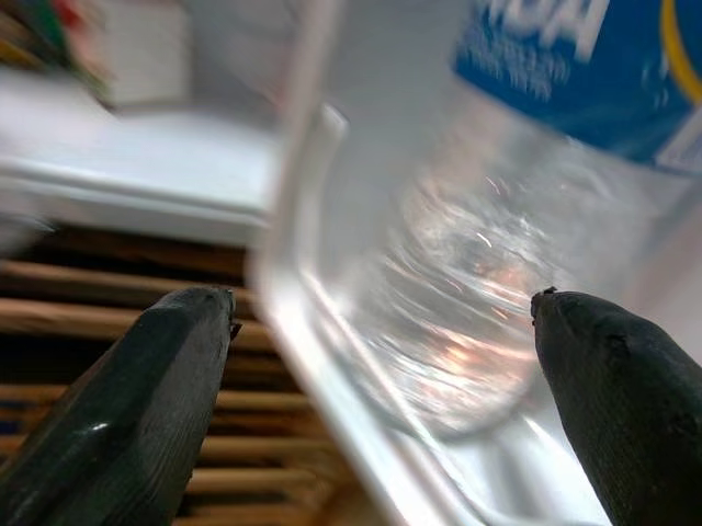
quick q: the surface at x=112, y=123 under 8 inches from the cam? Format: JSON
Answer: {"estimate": false}
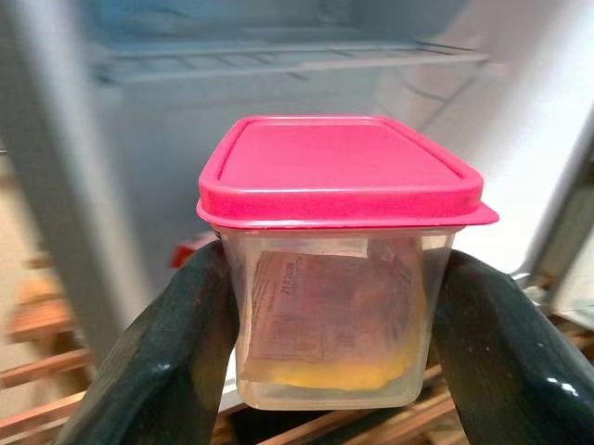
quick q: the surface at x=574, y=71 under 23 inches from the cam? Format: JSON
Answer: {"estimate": true}
